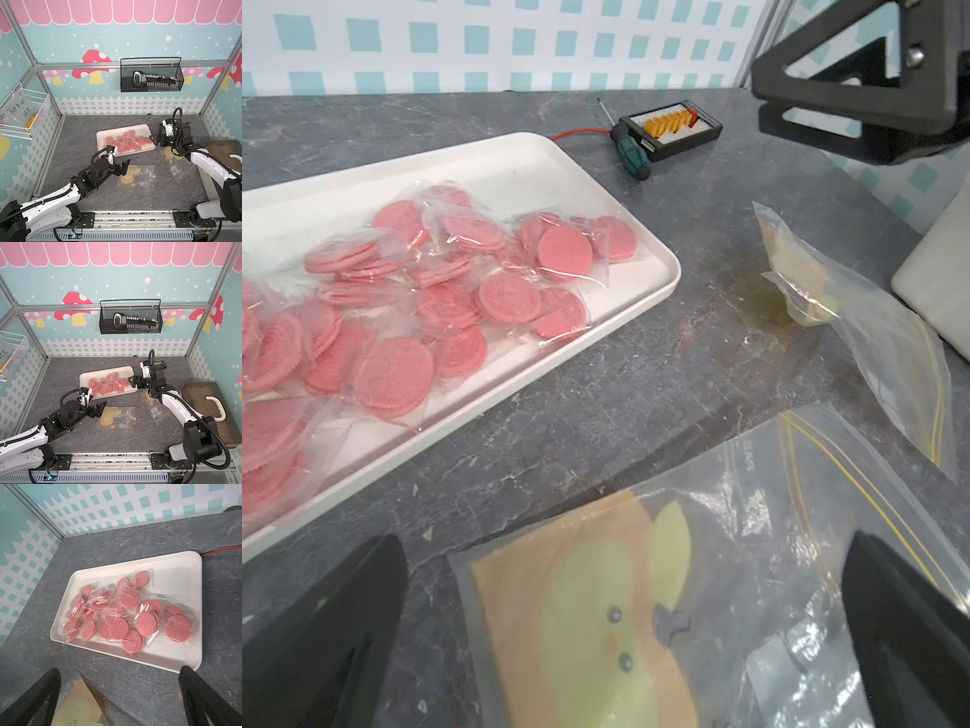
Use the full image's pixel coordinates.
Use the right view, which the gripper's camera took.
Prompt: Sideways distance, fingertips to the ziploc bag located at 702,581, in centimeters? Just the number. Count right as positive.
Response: +4.7

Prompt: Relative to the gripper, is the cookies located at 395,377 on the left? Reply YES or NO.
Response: YES.

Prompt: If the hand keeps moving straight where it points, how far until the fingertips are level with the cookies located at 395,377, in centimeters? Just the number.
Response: 15.4

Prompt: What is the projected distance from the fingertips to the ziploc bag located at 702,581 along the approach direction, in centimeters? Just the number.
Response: 10.5

